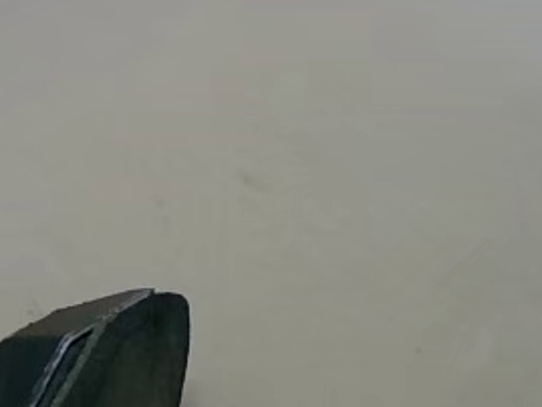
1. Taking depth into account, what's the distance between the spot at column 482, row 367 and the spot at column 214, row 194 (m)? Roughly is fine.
0.06 meters.
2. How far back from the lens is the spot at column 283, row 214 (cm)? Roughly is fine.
15 centimeters.
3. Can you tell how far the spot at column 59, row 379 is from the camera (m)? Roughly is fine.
0.07 meters.
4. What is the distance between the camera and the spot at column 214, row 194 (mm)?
156 millimeters.
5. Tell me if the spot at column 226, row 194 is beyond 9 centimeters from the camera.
Yes.
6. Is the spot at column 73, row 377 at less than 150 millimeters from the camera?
Yes.
